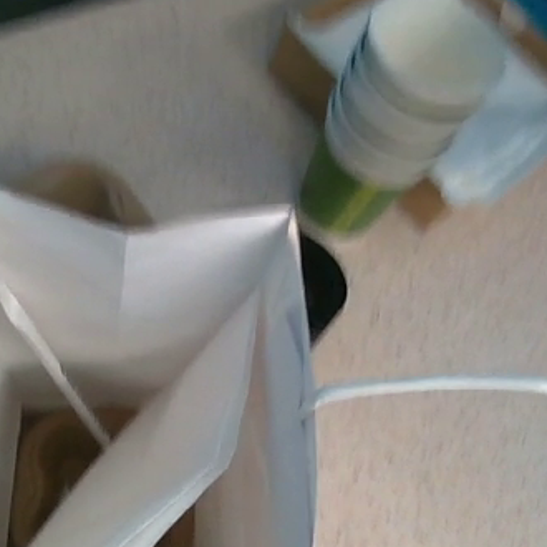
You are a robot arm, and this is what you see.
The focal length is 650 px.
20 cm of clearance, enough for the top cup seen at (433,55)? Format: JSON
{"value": true}
